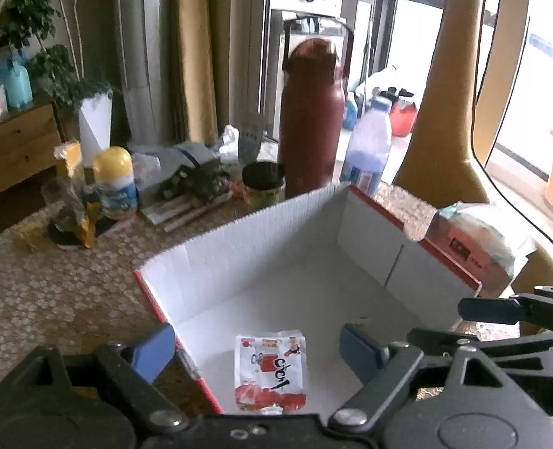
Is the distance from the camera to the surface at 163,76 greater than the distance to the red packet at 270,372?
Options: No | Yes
Yes
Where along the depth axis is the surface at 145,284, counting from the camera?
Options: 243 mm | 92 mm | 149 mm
243 mm
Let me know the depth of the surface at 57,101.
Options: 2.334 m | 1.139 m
1.139 m
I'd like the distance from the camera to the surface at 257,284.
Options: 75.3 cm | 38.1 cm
38.1 cm
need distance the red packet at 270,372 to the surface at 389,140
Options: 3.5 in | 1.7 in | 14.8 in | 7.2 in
14.8 in
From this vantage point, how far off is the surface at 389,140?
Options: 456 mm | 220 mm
456 mm
